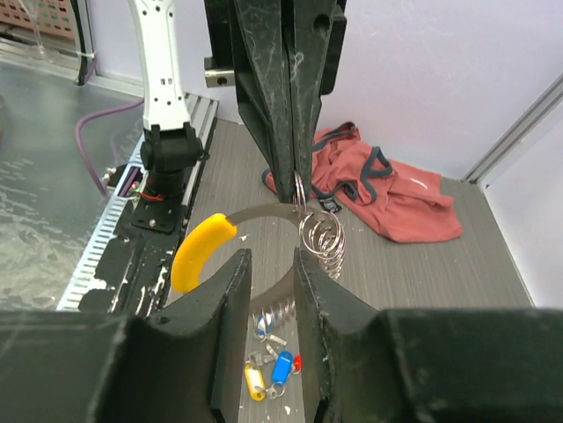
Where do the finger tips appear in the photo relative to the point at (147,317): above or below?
above
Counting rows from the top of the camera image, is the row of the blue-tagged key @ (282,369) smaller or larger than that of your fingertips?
larger
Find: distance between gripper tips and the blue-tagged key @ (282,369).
38.6 cm
